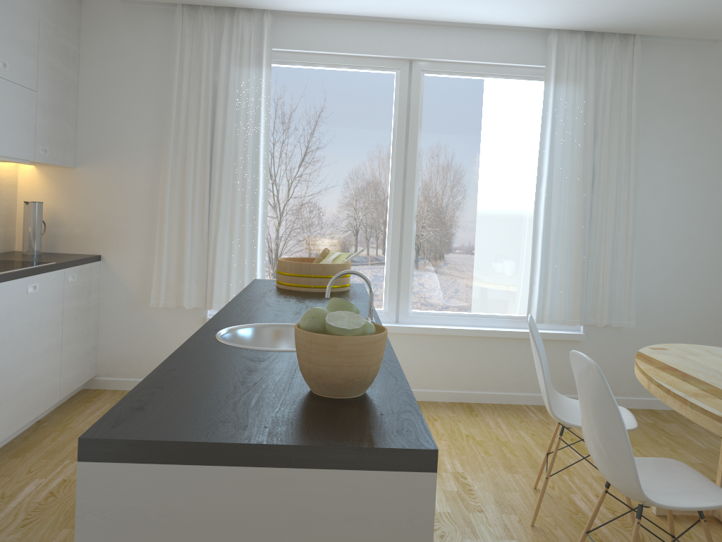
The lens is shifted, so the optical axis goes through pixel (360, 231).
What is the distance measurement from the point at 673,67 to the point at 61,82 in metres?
4.27

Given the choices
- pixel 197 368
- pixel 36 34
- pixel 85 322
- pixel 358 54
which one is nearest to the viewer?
pixel 197 368

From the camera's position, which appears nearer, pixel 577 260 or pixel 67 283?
pixel 67 283

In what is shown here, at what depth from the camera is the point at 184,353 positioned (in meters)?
1.65

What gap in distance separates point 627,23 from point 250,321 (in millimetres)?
3441

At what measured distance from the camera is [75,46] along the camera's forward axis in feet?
14.0

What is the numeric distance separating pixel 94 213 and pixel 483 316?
288 centimetres

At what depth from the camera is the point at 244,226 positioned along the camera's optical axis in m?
4.33

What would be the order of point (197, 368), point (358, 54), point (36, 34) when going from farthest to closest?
point (358, 54) → point (36, 34) → point (197, 368)

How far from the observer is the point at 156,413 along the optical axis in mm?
1171

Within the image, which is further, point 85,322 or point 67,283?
point 85,322

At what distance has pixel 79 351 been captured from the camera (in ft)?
13.4

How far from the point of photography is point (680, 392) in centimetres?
236

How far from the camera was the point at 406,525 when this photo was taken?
1.06m

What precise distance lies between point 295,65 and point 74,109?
61.1 inches

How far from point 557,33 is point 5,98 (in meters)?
3.55

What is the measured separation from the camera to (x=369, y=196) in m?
4.56

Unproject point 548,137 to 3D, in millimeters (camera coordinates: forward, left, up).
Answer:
(4458, -1337, 673)

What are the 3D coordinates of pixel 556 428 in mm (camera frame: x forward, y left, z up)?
(3032, -951, -957)

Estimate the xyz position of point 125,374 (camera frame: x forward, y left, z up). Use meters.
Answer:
(4.43, 1.67, -1.01)

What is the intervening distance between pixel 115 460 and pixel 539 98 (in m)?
4.19

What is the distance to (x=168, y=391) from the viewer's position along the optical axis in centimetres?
131
